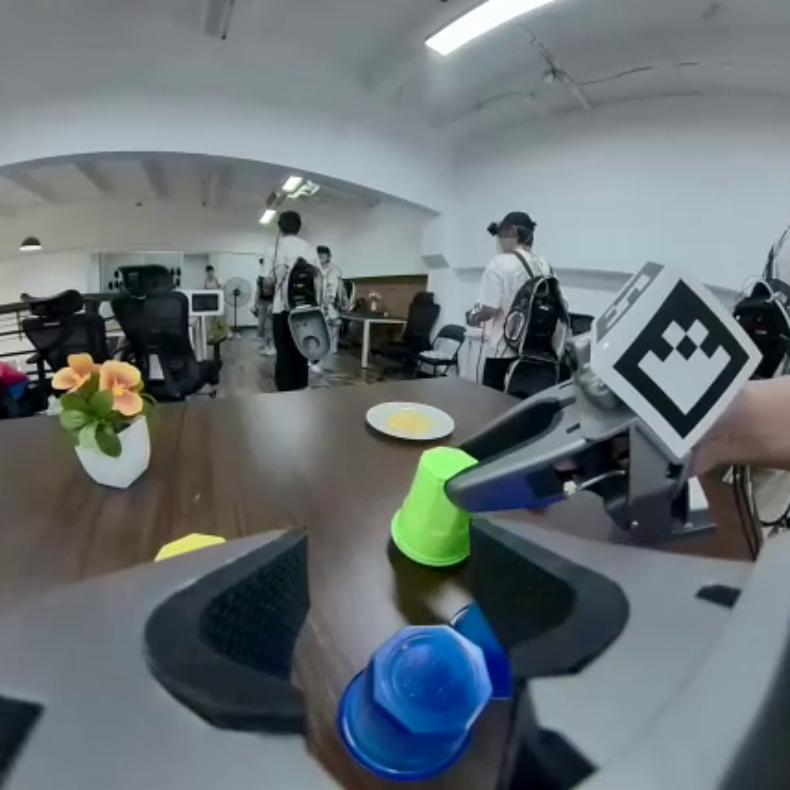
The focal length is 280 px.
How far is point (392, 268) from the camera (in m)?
3.950
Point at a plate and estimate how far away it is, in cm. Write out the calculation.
Location: (399, 419)
Endpoints: (368, 421), (453, 421)
Size in pixels = 453 - 368 = 85 px
Real size ≈ 15.2 cm
Depth = focal length · real size / size in pixels = 280 · 15.2 / 85 = 50.1 cm
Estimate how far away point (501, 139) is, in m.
2.236
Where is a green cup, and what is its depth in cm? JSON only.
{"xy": [430, 530], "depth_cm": 19.2}
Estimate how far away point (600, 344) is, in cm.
11.6
